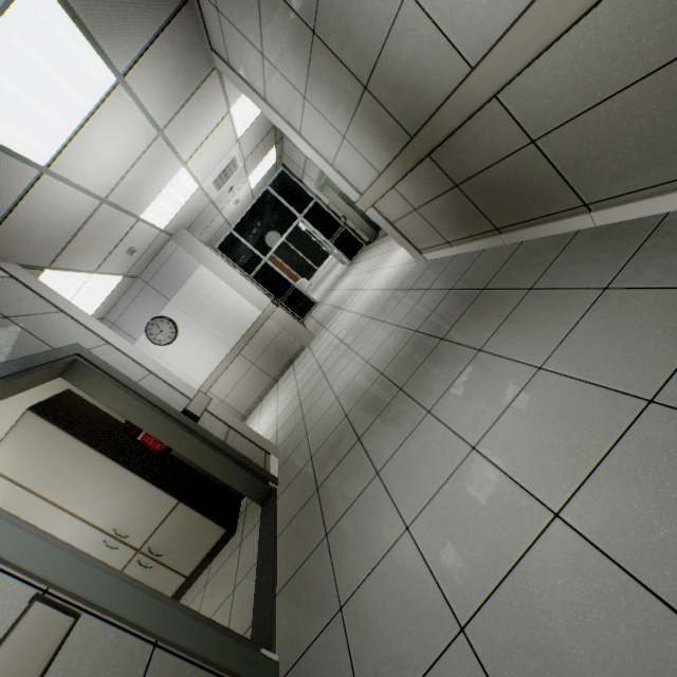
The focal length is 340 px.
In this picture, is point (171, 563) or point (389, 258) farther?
point (389, 258)

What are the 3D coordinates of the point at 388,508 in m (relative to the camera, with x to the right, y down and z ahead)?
(0.27, 0.92, 1.83)

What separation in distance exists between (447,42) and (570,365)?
5.61 ft

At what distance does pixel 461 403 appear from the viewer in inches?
75.6

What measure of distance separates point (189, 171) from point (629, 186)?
5.36 m

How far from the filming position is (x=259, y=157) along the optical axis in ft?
24.2

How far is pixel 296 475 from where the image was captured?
309cm

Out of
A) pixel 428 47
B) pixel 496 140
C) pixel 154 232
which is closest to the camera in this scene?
pixel 428 47

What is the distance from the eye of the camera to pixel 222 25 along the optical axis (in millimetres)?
3076

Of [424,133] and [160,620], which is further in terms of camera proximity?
[424,133]

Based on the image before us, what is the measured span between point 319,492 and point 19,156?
3.43m

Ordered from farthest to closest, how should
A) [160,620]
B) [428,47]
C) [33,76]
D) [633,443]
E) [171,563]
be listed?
[171,563]
[33,76]
[428,47]
[160,620]
[633,443]

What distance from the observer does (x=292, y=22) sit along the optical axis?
2400 mm

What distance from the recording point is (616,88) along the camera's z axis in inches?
54.7

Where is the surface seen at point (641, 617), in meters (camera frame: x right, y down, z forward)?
(0.75, 0.69, 0.84)

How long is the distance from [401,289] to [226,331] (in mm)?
3916

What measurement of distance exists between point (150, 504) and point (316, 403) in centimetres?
188

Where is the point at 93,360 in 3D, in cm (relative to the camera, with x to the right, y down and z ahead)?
(-207, 18, 286)

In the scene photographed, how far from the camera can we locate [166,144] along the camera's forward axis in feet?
13.5

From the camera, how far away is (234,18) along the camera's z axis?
2.85 m

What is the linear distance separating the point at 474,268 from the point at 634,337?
1.77m

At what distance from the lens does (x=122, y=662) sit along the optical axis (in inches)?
51.0
